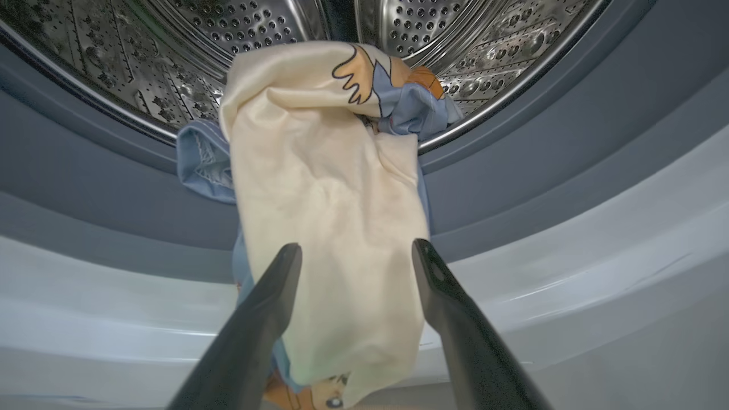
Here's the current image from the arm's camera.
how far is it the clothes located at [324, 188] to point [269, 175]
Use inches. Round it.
1 in.
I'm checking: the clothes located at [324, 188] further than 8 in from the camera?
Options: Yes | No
No
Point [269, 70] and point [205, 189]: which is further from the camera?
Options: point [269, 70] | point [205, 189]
point [205, 189]
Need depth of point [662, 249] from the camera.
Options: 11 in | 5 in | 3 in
5 in
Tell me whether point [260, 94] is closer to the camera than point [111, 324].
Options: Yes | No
Yes
